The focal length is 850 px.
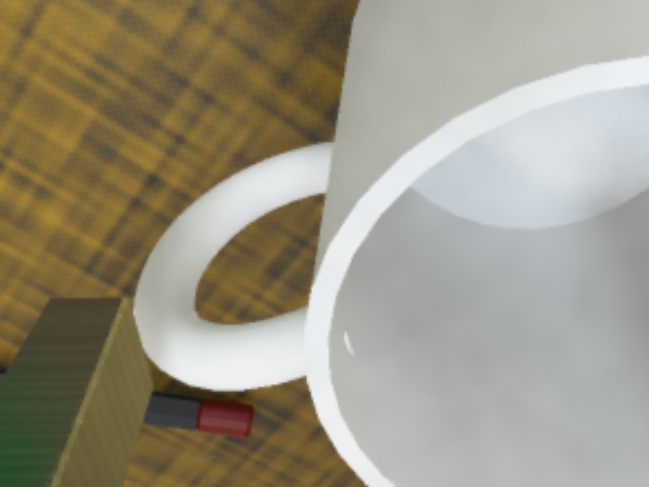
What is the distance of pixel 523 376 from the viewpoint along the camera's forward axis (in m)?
0.157

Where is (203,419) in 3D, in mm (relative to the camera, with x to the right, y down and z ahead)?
(-32, 48, 237)

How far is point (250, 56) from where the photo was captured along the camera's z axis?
18.5cm

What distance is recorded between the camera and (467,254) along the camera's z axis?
0.612 ft

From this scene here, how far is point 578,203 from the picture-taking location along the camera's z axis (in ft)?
0.636

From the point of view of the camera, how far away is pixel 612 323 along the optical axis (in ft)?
0.543

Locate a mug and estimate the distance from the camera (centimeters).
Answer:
[572, 225], 19.6 centimeters

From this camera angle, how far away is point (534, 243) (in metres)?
0.194

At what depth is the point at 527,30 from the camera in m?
0.096

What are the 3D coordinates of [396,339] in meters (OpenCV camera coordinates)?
(0.013, 0.017, 0.147)

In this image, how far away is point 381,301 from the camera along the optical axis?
15.0 cm
